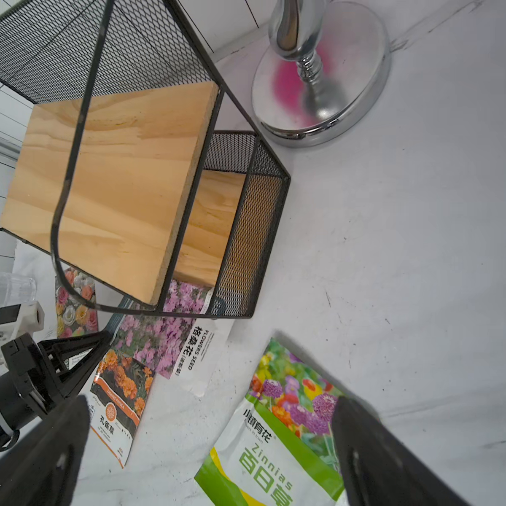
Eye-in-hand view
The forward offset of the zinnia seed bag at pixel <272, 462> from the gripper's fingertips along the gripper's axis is 10.3 centimetres.
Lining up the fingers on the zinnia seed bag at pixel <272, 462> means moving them 5.9 centimetres right and 21.2 centimetres down.
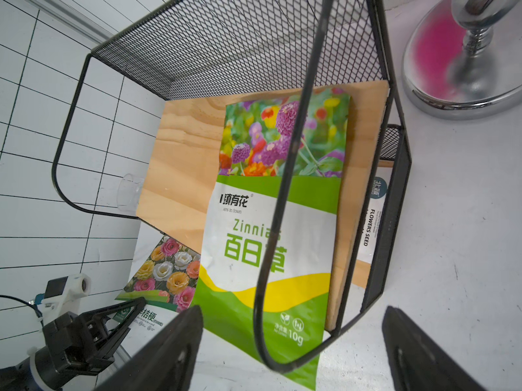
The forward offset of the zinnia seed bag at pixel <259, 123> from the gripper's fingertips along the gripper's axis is 12.2 centimetres.
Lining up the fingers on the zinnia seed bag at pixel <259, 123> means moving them 2.9 centimetres left and 5.7 centimetres up.
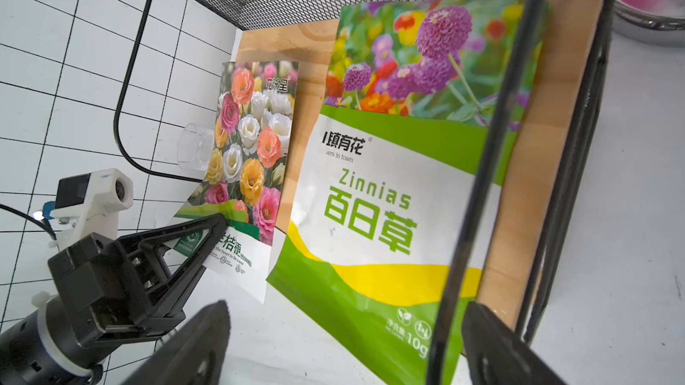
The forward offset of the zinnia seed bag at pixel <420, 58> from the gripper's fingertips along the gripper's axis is 9.1 centimetres.
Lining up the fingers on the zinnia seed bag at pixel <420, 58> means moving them 3.6 centimetres right and 6.4 centimetres up.
